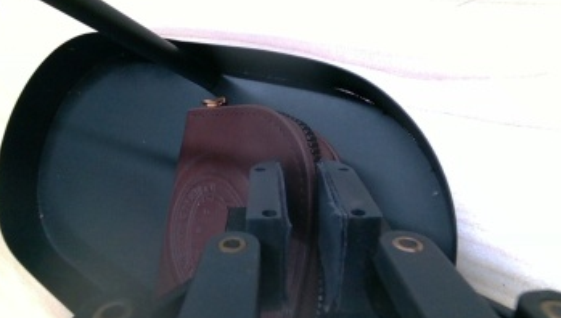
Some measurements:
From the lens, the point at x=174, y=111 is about 21cm away.
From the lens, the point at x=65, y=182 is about 25cm away.
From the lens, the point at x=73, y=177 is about 24cm away.
